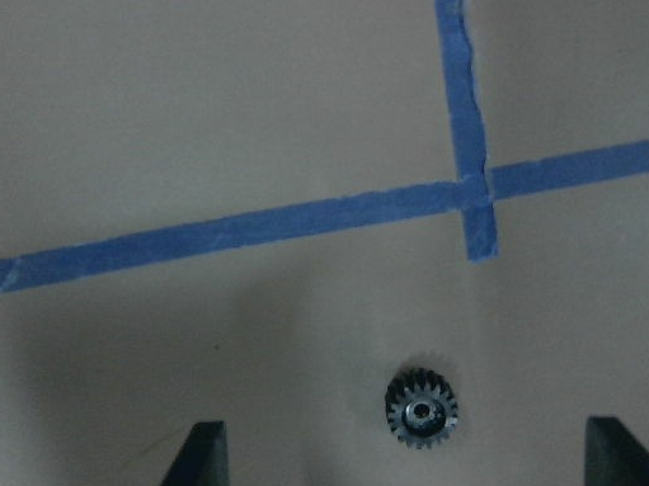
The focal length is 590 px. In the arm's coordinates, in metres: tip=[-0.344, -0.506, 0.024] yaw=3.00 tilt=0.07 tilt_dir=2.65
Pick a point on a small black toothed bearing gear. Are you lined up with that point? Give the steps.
Small black toothed bearing gear: pixel (419, 399)
Going straight down, the gripper lands at: (393, 399)
Offset right in the picture ≈ 0.008 m
Offset up in the picture ≈ 0.000 m
Picture right, in the arm's axes = (cos(yaw), sin(yaw)) = (cos(3.00), sin(3.00)) = (-0.990, 0.141)
Picture up, in the arm's axes = (-sin(yaw), cos(yaw)) = (-0.141, -0.990)
Move = offset right * picture right + offset up * picture up = 0.008 * (-0.990, 0.141) + 0.000 * (-0.141, -0.990) = (-0.008, 0.001) m
Target = tip + move = (-0.344, -0.506) + (-0.008, 0.001) = (-0.352, -0.505) m
Distance to move = sqrt((-0.008)^2 + 0.001^2) = 0.008 m
Lined up (within 0.02 m)? 0.008 < 0.02, so yes
